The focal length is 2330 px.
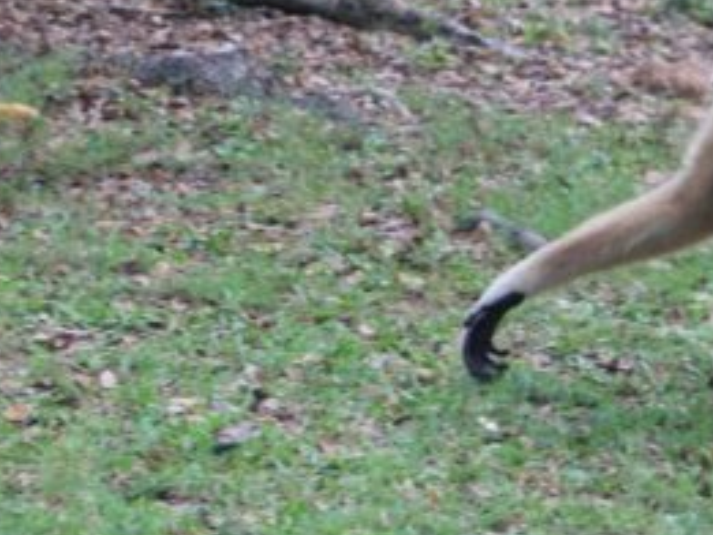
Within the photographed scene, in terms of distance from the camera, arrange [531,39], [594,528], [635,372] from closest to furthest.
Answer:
[594,528] → [635,372] → [531,39]

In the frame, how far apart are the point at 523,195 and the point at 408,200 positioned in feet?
1.91

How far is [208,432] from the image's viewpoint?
7.66 m

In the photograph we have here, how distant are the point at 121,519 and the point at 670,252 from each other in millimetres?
2531

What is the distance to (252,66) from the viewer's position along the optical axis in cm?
1138

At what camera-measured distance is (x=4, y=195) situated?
9.85 m

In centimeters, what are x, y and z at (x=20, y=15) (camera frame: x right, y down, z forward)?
(-171, -129, 1195)

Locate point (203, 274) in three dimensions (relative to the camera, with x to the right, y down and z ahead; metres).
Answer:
(-0.60, 0.03, 9.16)

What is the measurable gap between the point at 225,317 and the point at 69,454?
1.46 meters

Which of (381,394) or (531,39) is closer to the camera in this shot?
(381,394)

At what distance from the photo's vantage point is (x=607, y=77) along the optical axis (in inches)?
477

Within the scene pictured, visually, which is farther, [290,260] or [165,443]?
[290,260]

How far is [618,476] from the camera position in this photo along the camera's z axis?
7.55m

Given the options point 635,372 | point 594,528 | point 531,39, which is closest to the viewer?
point 594,528

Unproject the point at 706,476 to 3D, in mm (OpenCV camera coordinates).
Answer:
(1143, 683, 7613)

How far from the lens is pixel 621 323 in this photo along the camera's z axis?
914 cm

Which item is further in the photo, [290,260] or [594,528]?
[290,260]

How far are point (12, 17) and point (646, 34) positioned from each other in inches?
137

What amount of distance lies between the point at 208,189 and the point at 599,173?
6.13ft

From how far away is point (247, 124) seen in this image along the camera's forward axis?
10758mm

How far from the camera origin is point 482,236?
984 centimetres

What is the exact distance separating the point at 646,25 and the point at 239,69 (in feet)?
9.23

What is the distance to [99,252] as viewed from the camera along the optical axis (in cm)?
930
